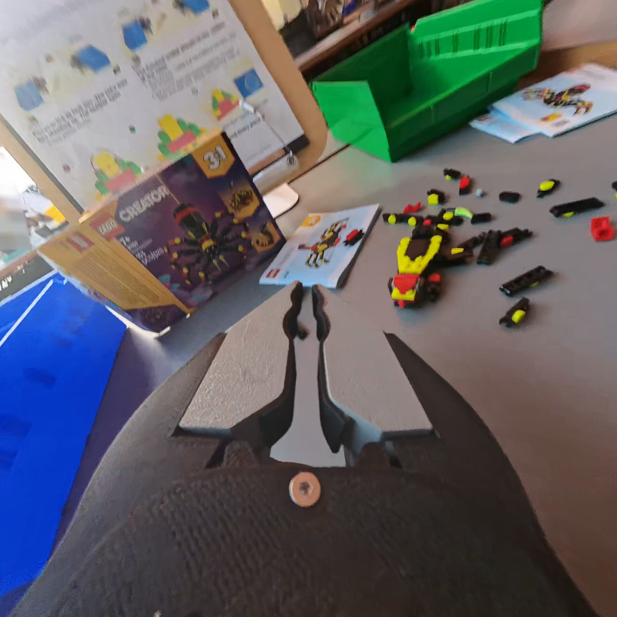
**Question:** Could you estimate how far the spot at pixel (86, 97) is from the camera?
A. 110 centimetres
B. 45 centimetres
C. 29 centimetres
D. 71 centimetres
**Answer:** C

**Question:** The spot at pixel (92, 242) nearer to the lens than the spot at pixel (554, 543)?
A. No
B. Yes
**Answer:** A

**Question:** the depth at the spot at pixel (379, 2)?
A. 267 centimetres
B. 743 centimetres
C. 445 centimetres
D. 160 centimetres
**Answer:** D

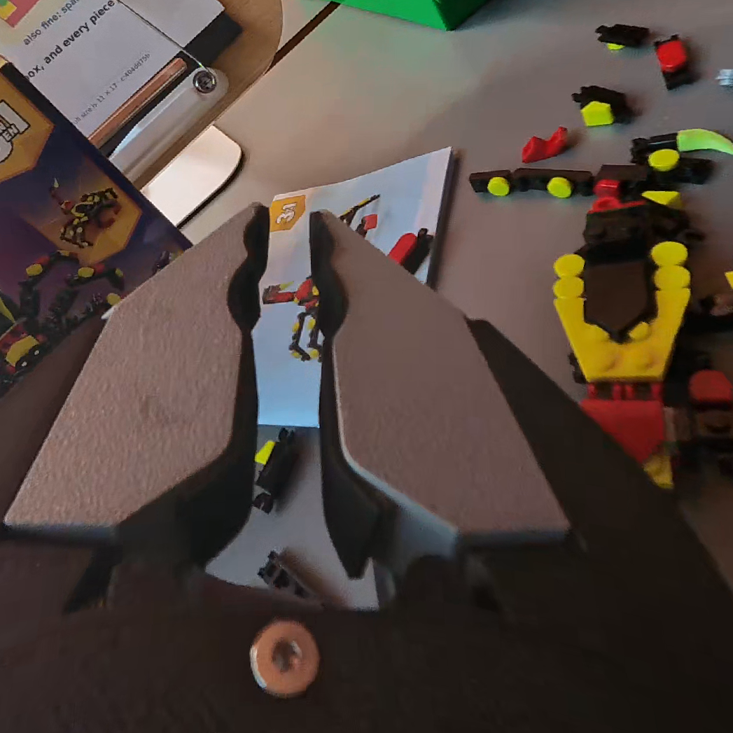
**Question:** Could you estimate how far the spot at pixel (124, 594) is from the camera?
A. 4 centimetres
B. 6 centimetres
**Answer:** B

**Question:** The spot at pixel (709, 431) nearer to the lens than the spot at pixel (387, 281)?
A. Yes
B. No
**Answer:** B

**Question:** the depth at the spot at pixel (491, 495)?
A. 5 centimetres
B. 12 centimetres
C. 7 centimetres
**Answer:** C

